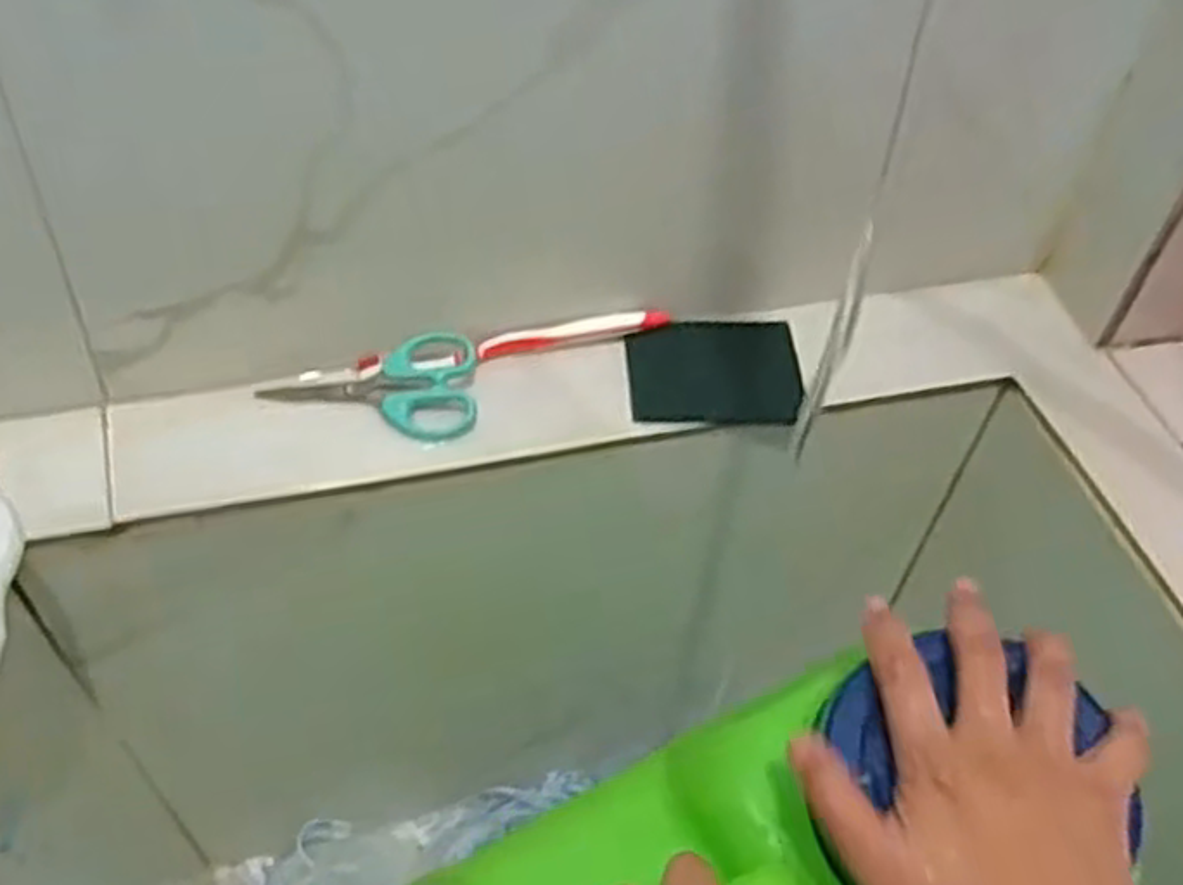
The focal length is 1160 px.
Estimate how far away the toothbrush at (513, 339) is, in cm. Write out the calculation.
Edges: (356, 372), (671, 316)
Real size across the line of sight: about 18.7 cm
Size in pixels = sqrt((671 - 356)^2 + (372 - 316)^2) = 320 px
Distance = focal length * real size / size in pixels = 1160 * 18.7 / 320 = 67.8 cm
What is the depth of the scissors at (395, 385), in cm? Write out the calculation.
Edges: (255, 392), (468, 392)
Real size across the line of sight: about 11.8 cm
Size in pixels = 468 - 255 = 213 px
Distance = focal length * real size / size in pixels = 1160 * 11.8 / 213 = 64.3 cm
